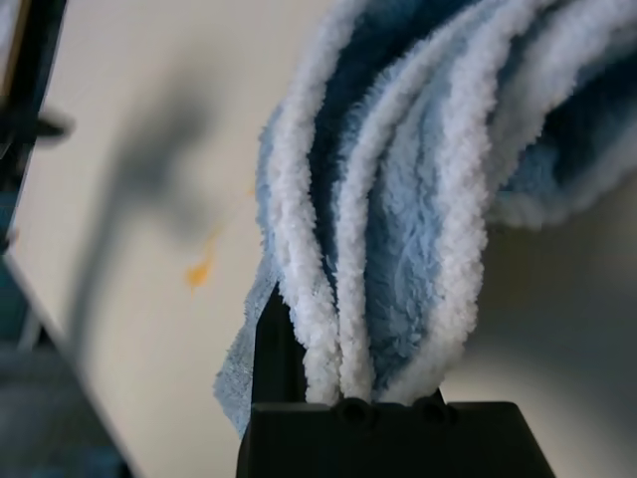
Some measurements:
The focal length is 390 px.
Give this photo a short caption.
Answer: Gripper holding a fluffy cloth above a table
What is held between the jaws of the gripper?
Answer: A fluffy cloth
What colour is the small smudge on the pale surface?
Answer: The smudge is yellow-orange.
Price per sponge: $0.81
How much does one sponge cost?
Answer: One sponge costs $0.81.
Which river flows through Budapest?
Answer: The Danube flows through Budapest.
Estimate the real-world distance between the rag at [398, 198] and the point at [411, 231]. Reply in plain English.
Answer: From the rag at [398, 198] to the point at [411, 231] it is 9 millimetres.
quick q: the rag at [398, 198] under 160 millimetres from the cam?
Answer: yes
